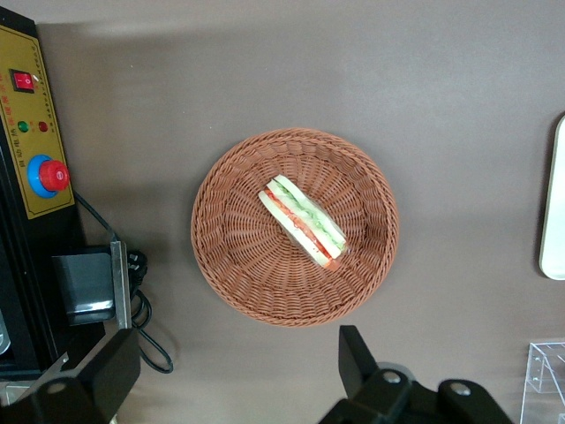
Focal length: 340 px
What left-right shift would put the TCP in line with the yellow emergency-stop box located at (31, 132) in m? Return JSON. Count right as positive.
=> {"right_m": -0.313}
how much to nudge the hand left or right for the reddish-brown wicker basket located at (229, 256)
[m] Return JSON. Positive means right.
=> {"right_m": -0.072}
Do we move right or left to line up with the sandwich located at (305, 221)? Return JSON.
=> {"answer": "right"}
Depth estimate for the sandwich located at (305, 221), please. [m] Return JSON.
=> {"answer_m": 0.438}
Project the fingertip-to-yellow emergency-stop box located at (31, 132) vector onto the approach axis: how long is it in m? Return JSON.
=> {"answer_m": 0.300}
